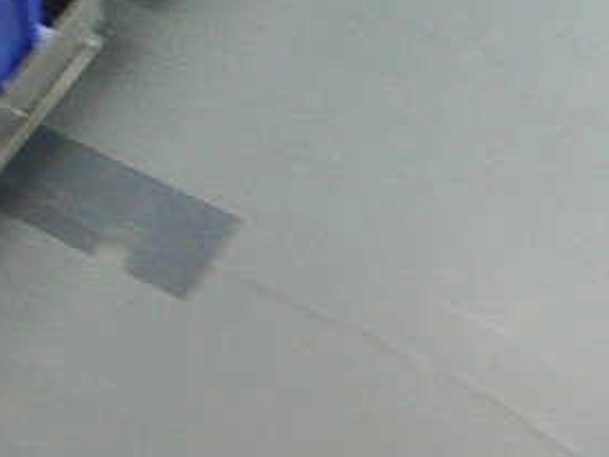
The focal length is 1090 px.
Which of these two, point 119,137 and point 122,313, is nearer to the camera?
point 122,313

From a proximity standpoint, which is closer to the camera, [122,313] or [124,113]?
[122,313]

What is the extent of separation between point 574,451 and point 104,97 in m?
0.794

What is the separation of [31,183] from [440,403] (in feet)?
2.035

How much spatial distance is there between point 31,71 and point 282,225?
0.354 m

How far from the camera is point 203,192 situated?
1.406 meters

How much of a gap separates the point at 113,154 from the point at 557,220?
0.582m

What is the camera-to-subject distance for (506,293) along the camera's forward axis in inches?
50.35

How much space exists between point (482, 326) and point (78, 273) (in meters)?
0.499

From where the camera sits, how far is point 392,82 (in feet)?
4.890

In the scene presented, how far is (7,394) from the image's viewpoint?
125.1 centimetres

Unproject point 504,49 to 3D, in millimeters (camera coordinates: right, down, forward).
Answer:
(269, -242, 1508)

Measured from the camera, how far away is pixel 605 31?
1511mm

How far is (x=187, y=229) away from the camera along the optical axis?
137.2 centimetres

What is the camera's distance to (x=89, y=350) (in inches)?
50.33

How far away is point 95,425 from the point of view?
1220 millimetres

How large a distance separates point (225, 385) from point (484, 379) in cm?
29.3

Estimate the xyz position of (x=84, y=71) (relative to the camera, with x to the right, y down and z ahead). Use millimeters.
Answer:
(-314, -224, 1555)

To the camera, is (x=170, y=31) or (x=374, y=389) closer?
(x=374, y=389)

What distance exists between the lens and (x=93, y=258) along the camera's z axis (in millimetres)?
1357

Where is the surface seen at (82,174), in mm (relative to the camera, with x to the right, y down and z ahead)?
(-296, -72, 1441)
